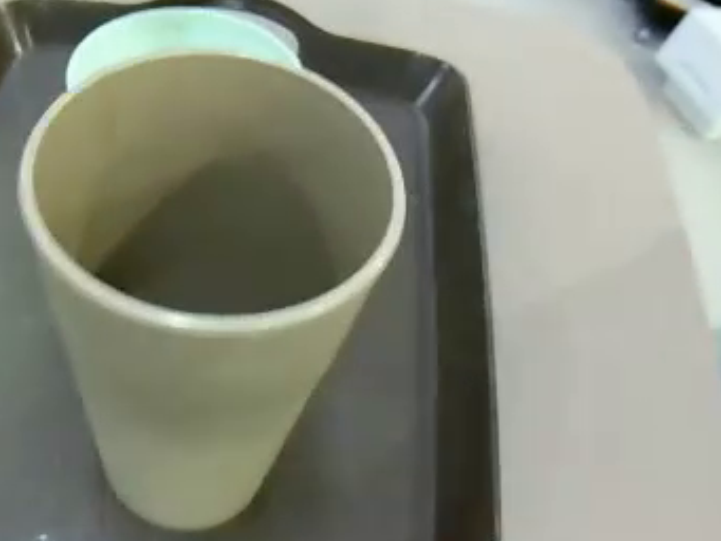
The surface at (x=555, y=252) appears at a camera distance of 41.6 centimetres.
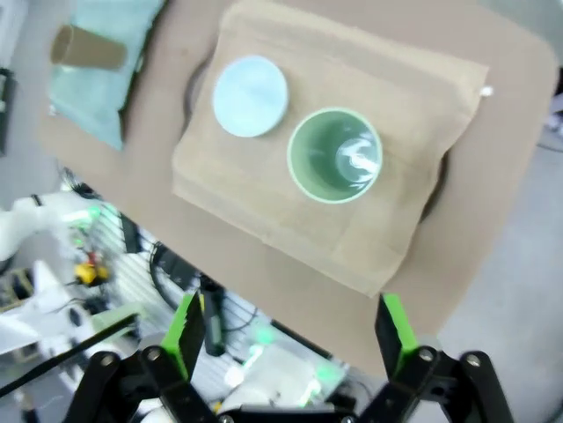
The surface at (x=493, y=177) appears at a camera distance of 36.7 centimetres.
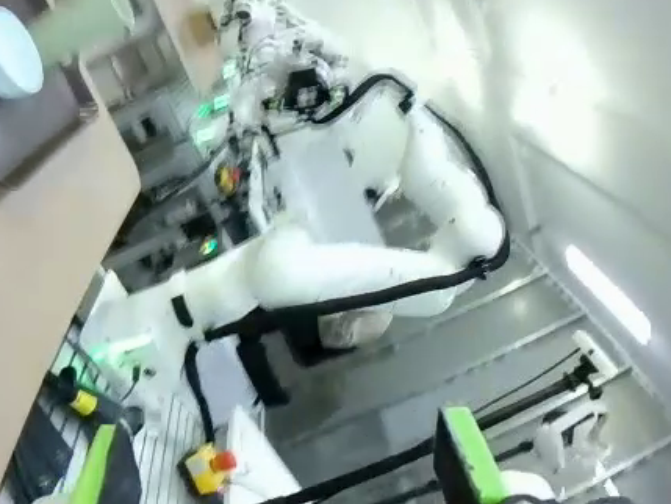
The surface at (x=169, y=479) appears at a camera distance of 94.2 centimetres.
